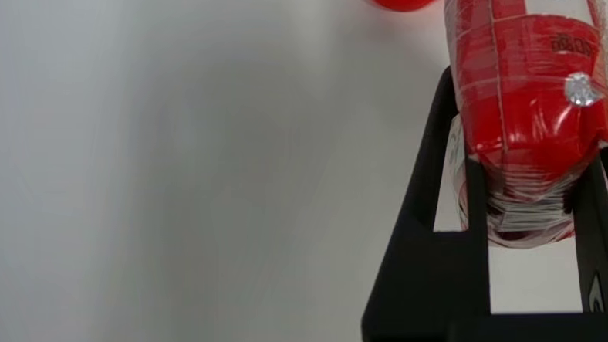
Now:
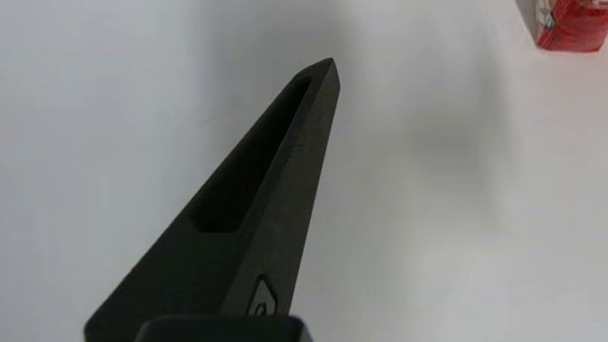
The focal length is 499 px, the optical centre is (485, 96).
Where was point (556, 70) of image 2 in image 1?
[532, 270]
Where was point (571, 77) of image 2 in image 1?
[550, 278]
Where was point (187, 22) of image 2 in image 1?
[31, 238]
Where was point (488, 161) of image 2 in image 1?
out of view
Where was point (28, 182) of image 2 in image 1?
out of view
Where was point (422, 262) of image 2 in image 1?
out of view
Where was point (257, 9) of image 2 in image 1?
[136, 211]
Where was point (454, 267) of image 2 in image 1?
out of view
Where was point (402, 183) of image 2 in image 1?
out of view
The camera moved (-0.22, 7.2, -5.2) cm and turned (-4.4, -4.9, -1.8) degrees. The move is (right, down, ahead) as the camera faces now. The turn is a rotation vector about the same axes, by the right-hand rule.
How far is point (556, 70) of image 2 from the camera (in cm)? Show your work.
Same point in image 1: (532, 270)
Lens distortion: small
Corrected for the turn = (532, 270) rotated by (4.4, 4.9, 1.8) degrees = (569, 232)
Shift in y = 232 - 70 = 162 px
Pixels from centre = 232 - 96 = 136 px
Depth = (focal length * move down - pixels from centre * move ahead) / shift = (499 * 7.2 - 136 * (-5.2)) / 162 = (3592.8 - (-707.2)) / 162 = 4300 / 162 = 26.5 cm
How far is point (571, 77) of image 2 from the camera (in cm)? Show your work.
Same point in image 1: (550, 278)
Lens distortion: small
Corrected for the turn = (550, 278) rotated by (4.4, 4.9, 1.8) degrees = (587, 240)
Shift in y = 240 - 77 = 163 px
Pixels from centre = 240 - 96 = 144 px
Depth = (focal length * move down - pixels from centre * move ahead) / shift = (499 * 7.2 - 144 * (-5.2)) / 163 = (3592.8 - (-748.8)) / 163 = 4341.6 / 163 = 26.6 cm
